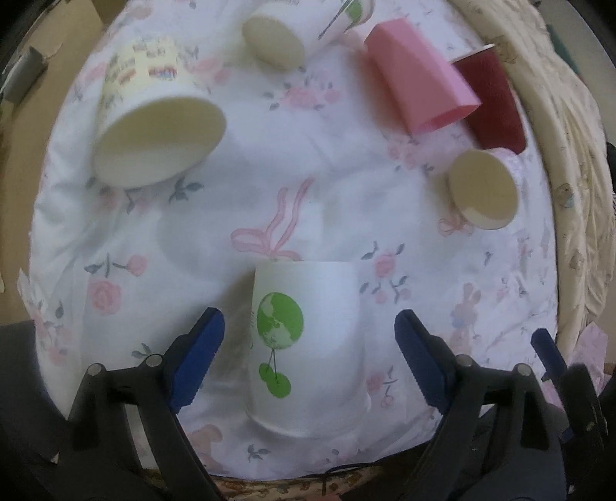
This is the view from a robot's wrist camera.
Calculate the distance from the spot at pixel (188, 246) to the floral bed quilt at (231, 200).
3.6 cm

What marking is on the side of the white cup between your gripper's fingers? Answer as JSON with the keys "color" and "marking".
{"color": "green", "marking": "a globe with stems leading to smaller round shapes below it"}

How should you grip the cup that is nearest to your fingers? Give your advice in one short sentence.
Close your fingers gently on both sides of it so that you don't crush its thin wall.

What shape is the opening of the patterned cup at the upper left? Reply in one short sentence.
Its opening is round.

